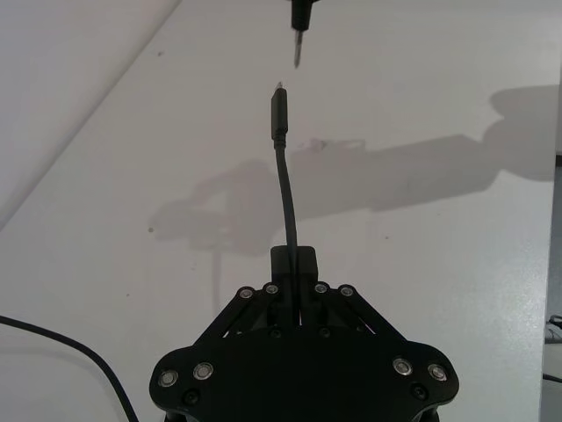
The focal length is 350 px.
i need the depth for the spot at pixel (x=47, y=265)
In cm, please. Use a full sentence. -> The spot at pixel (x=47, y=265) appears at a camera distance of 31.3 centimeters.
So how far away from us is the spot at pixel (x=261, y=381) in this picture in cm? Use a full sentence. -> From the lens, the spot at pixel (x=261, y=381) is about 9.7 centimeters away.
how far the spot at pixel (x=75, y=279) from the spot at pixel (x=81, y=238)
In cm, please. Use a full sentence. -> As the crow flies, the spot at pixel (x=75, y=279) to the spot at pixel (x=81, y=238) is 4.2 centimeters.
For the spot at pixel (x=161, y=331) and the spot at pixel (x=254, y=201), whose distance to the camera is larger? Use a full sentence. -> Of the spot at pixel (x=161, y=331) and the spot at pixel (x=254, y=201), the more remote from the camera is the spot at pixel (x=254, y=201).
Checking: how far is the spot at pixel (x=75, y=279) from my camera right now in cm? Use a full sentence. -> Relative to the camera, the spot at pixel (x=75, y=279) sits at a depth of 30.2 centimeters.
